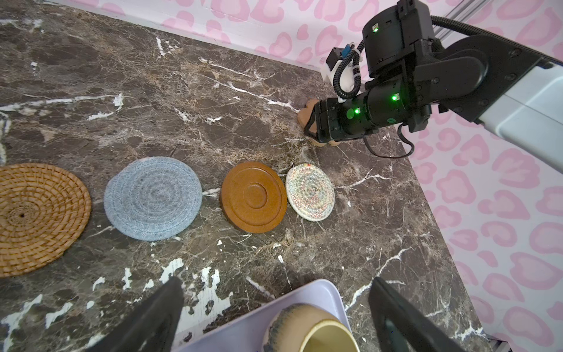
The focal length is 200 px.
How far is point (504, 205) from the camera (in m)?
0.468
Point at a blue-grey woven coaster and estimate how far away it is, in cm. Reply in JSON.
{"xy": [153, 193], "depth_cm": 25.3}
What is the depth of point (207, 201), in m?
0.285
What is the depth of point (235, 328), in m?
0.242
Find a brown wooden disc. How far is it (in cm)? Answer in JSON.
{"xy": [253, 189], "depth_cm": 31.5}
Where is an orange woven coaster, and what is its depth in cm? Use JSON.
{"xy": [45, 204], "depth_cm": 20.8}
